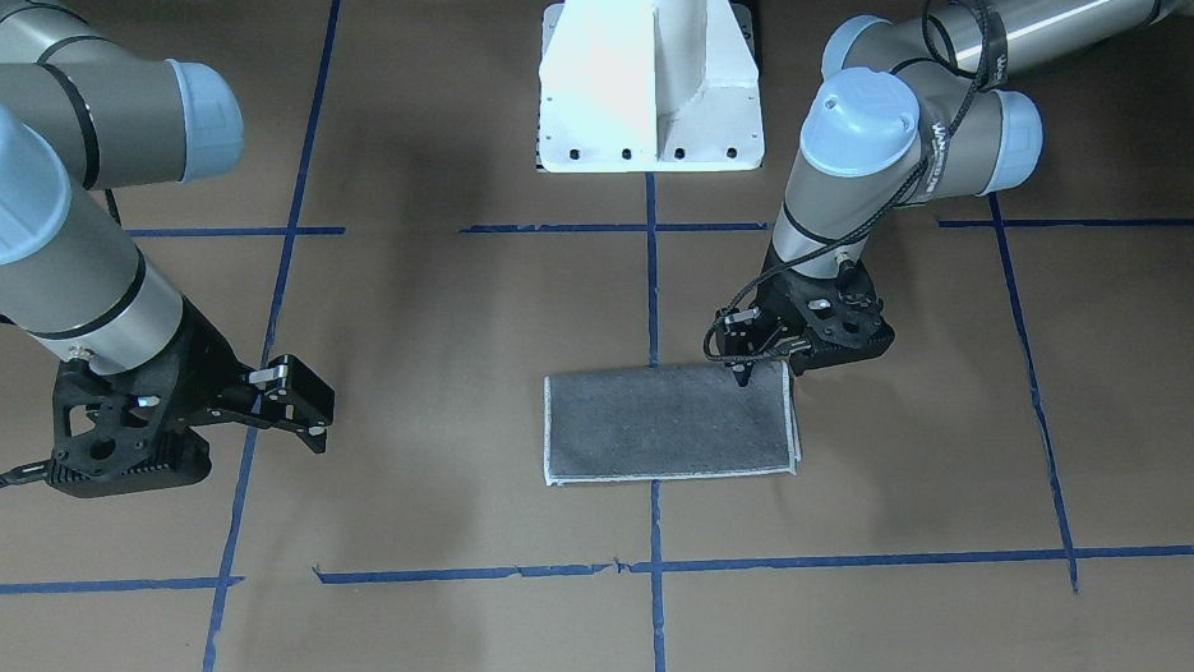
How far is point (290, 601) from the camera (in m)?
0.81
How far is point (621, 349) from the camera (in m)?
0.93
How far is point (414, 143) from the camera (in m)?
1.03
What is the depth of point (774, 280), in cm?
74.3
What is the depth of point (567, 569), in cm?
83.0
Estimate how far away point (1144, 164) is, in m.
1.07
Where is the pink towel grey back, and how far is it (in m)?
(701, 420), 0.890 m
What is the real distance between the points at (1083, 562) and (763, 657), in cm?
32.6
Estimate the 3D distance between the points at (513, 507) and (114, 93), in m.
0.45
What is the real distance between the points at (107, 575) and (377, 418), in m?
0.27
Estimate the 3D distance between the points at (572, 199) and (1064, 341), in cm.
57.2
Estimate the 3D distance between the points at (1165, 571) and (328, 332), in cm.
87.5
